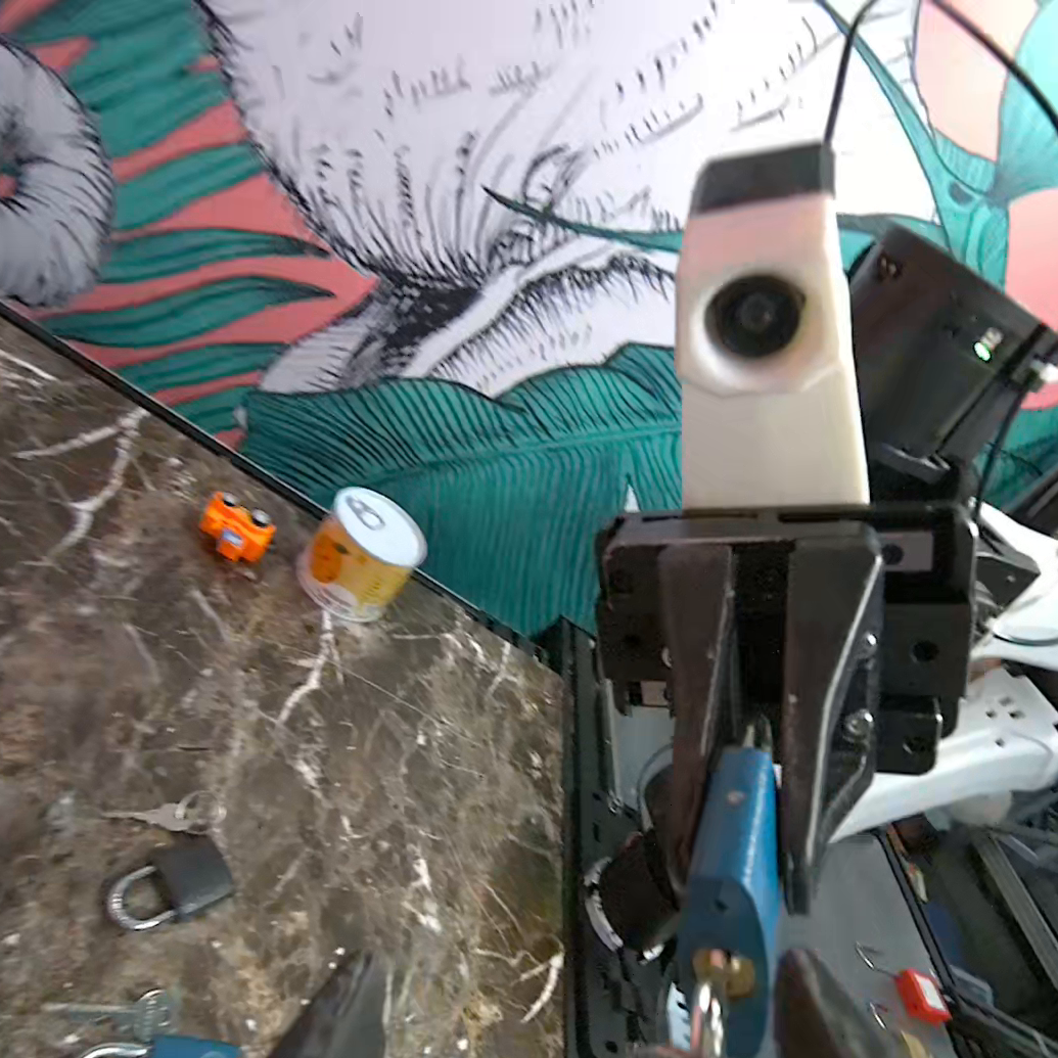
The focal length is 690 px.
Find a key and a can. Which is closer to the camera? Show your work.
Key: at (145, 1015), depth ≈ 29.1 cm
Can: at (363, 555), depth ≈ 49.4 cm
Depths: 29.1 < 49.4
Answer: key
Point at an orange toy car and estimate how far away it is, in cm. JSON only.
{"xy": [240, 530], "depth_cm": 47.8}
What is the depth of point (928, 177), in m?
0.53
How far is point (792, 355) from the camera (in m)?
0.15
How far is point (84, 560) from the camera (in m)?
0.41
